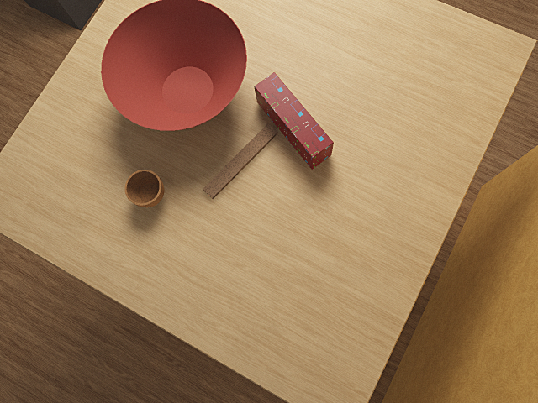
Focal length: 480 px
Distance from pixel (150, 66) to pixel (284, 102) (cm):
27.9
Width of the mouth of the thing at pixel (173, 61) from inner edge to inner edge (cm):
25.3
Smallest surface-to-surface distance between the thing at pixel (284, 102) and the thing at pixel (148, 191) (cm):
23.1
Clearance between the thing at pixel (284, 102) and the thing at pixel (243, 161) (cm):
0.7
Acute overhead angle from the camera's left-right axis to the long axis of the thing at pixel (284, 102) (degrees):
53
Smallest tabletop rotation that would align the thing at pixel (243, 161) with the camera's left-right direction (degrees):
46
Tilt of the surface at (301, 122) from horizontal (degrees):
0
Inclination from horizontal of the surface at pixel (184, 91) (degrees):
0
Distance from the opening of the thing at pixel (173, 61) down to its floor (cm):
10.6
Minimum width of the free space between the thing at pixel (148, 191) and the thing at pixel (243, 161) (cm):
6.8
